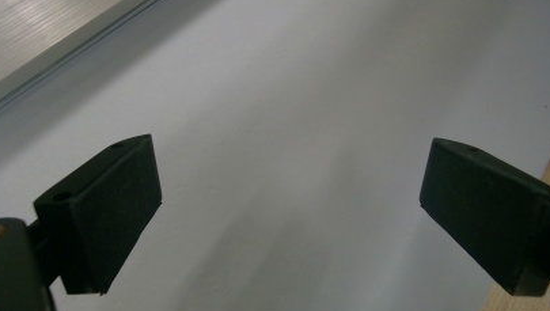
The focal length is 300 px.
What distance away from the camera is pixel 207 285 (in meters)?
0.13

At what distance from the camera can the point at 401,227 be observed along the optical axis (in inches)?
5.32

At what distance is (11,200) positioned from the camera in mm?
150

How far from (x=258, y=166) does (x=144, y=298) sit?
0.08 m

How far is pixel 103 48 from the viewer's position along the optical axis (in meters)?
0.20

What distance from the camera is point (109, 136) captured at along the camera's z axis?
0.547 feet

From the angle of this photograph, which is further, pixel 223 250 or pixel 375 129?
pixel 375 129

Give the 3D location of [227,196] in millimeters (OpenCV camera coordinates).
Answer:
(-24, 20, 146)

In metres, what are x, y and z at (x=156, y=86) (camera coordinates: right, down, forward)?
(-0.075, -0.044, 0.184)

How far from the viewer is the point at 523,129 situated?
159 millimetres

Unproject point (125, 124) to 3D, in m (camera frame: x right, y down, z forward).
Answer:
(-0.088, -0.018, 0.171)

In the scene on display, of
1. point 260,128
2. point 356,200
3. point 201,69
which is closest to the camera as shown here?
point 356,200

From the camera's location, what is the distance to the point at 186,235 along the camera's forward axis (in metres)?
0.14

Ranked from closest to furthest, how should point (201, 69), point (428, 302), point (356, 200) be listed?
point (428, 302), point (356, 200), point (201, 69)

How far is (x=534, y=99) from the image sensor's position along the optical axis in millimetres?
168

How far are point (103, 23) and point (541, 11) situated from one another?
300 millimetres

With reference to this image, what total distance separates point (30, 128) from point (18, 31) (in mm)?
76

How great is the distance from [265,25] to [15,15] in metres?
0.18

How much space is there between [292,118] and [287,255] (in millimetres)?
75

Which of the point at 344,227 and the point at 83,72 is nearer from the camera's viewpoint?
the point at 344,227

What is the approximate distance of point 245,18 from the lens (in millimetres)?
214

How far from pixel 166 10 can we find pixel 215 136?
0.13 m

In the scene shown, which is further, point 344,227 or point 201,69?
point 201,69
